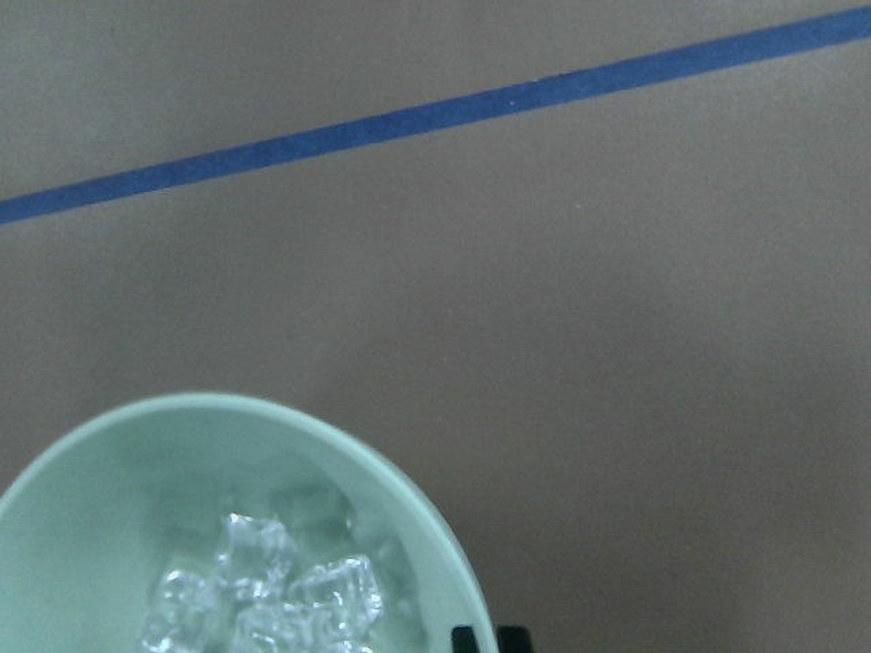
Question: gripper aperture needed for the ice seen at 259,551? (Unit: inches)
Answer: 0.9 in, roughly.

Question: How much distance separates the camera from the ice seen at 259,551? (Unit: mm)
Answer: I'd estimate 198 mm.

